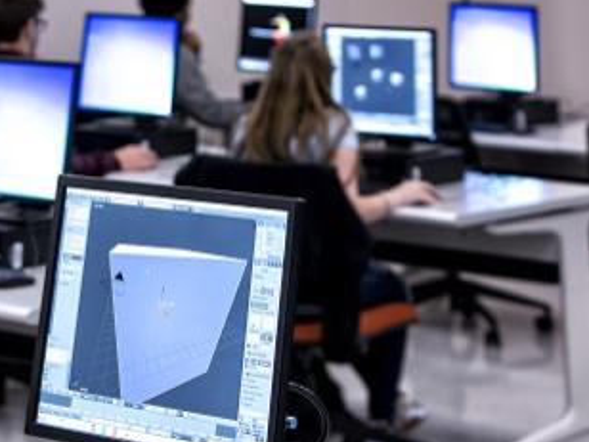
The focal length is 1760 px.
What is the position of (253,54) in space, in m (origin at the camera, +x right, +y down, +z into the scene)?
(-0.18, -0.73, 7.69)

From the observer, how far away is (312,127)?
4.55 m

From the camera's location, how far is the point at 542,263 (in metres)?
5.49

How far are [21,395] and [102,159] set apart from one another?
2.75 feet

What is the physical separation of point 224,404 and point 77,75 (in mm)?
2061

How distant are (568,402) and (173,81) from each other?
207 centimetres

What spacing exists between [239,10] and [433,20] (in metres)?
1.76

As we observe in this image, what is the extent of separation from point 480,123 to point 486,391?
189 cm

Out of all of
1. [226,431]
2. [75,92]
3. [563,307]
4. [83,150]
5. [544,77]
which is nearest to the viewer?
[226,431]

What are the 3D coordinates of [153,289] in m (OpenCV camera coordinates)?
(-0.18, 0.09, 2.20)

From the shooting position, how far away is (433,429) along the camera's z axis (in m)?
5.36

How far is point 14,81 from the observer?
13.7 ft

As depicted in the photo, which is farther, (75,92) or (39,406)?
(75,92)

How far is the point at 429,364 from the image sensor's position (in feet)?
20.2

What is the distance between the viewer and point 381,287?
478 cm

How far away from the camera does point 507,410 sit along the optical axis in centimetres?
554

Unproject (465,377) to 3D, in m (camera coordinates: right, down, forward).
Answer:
(0.58, 0.53, 5.98)

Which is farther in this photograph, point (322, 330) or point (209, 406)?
point (322, 330)

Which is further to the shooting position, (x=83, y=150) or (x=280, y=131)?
(x=83, y=150)

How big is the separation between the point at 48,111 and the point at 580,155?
3.35m

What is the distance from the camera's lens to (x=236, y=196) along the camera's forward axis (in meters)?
2.16

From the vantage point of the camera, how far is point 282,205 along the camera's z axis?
2147mm

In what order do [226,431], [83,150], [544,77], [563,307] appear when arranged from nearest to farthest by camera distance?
1. [226,431]
2. [563,307]
3. [83,150]
4. [544,77]
